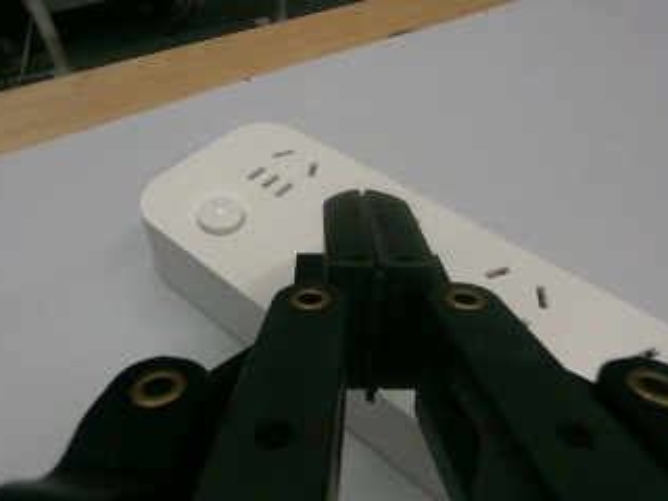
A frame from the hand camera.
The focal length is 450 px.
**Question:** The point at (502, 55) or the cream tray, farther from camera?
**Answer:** No cream tray visible.

